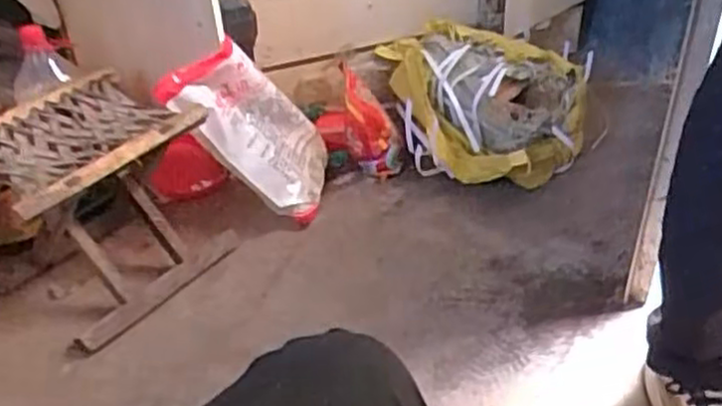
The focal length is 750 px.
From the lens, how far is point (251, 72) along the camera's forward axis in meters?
1.163

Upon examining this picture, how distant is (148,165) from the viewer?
1089 millimetres

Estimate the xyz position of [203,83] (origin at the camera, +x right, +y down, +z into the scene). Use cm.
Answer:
(-22.3, -17.4, 113.8)

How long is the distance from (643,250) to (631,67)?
65.0cm

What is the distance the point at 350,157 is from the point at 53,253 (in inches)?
18.80

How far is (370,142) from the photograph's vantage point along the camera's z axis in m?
1.313

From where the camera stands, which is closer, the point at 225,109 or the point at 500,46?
the point at 225,109

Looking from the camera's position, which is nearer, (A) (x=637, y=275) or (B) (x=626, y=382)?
(B) (x=626, y=382)

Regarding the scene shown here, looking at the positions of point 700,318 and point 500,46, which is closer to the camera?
point 700,318

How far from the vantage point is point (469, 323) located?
3.595 ft

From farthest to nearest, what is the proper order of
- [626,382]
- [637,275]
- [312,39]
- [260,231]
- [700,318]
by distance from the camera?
[312,39], [260,231], [637,275], [626,382], [700,318]

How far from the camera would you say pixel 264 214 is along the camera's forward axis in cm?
125.3

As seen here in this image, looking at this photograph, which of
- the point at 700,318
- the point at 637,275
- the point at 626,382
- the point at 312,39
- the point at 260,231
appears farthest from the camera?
the point at 312,39

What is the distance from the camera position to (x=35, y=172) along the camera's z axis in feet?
3.272

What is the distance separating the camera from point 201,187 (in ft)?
4.334

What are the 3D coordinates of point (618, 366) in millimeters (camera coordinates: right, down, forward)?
(353, 226, 987)

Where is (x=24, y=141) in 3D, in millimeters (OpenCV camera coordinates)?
(-424, -79, 1046)

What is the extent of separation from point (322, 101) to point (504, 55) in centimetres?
36.0

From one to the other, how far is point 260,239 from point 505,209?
40.9 centimetres

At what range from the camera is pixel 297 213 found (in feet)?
4.087

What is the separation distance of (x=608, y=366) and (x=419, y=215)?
433 mm

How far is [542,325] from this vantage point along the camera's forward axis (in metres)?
1.070

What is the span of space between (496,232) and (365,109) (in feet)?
1.017
